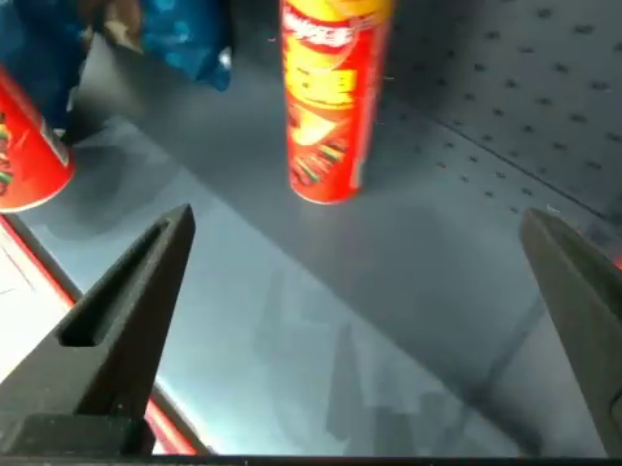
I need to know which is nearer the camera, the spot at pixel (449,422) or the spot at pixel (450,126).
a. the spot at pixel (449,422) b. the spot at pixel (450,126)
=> a.
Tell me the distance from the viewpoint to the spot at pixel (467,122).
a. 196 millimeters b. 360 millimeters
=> b.
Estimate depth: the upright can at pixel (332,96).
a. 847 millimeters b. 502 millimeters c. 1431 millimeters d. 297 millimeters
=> d.
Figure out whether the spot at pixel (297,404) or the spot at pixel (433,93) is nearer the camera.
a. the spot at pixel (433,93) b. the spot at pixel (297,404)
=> b.
